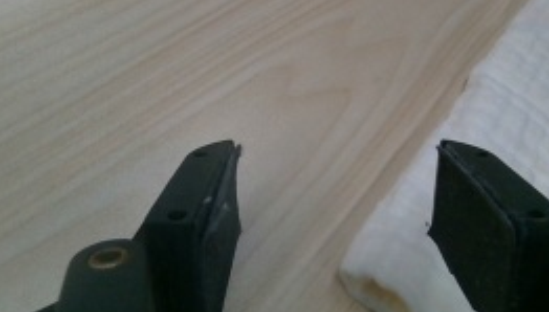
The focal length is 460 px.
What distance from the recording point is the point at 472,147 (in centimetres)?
9.6

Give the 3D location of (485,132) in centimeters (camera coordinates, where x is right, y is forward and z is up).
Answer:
(8.0, 17.0, 0.9)

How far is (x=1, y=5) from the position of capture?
151 mm

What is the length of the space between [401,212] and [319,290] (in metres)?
0.038

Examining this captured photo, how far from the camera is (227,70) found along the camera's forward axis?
0.526 ft

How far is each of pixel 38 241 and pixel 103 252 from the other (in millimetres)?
62

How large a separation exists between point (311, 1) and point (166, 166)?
0.095m

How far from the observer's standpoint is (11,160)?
0.422ft

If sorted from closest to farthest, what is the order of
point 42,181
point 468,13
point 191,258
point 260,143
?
point 191,258 → point 42,181 → point 260,143 → point 468,13

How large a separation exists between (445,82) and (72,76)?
5.47 inches

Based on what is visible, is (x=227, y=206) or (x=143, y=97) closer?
(x=227, y=206)

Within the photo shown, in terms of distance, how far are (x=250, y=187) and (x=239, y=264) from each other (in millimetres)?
24

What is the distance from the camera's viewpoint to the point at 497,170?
86 mm

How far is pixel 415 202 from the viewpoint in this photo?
149 millimetres

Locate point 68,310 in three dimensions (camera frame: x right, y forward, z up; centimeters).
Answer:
(-2.6, 5.8, -1.9)

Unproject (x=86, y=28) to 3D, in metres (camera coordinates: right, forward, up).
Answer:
(-0.063, 0.154, 0.043)

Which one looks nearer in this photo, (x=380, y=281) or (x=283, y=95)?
(x=380, y=281)

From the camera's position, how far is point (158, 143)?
0.463 feet

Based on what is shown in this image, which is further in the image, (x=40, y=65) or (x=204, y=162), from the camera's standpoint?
(x=40, y=65)

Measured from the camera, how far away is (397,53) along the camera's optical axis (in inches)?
7.24

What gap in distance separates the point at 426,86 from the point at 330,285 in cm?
9.2

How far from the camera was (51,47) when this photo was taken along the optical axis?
148 mm

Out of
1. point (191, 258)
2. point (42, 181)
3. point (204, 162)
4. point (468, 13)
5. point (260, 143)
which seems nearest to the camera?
point (191, 258)
